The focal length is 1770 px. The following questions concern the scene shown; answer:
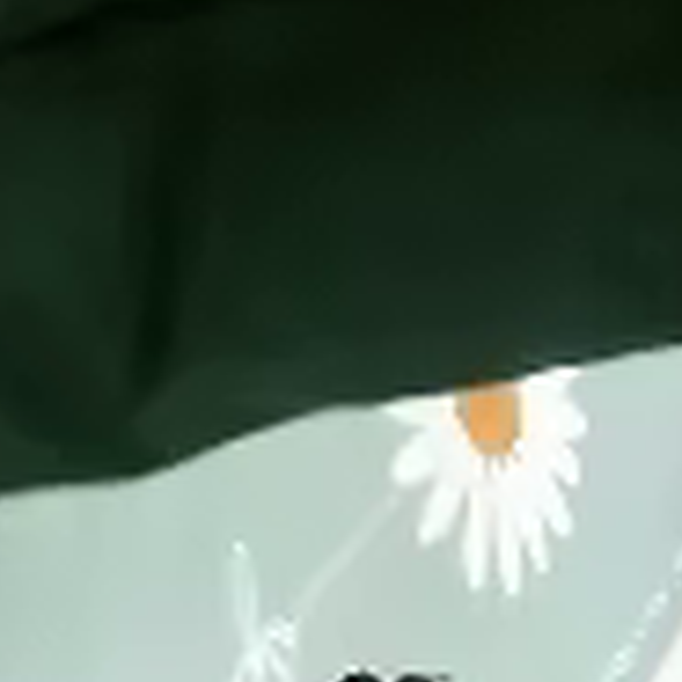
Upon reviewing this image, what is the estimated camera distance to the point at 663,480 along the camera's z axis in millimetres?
648

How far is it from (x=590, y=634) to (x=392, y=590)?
120 millimetres

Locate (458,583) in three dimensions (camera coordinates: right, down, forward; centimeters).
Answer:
(3.5, 7.1, 51.5)

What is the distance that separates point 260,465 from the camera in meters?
0.446

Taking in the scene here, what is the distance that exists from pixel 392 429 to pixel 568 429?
10.9 cm

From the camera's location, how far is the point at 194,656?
41.3 cm

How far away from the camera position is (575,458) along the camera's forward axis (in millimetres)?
591

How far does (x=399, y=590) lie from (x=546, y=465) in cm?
10.2

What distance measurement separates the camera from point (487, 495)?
1.767 ft

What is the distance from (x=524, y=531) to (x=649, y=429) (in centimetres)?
11.0

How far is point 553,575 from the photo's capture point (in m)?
0.566

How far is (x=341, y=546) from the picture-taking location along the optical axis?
1.540ft

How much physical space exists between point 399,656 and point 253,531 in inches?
2.78

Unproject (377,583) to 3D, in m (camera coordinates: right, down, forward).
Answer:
(0.010, 0.066, 0.480)

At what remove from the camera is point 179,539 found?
16.37 inches

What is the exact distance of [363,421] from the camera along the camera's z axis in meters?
0.488

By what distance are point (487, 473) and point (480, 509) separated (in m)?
0.014

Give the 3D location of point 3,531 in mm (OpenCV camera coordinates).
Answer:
(-71, 40, 370)
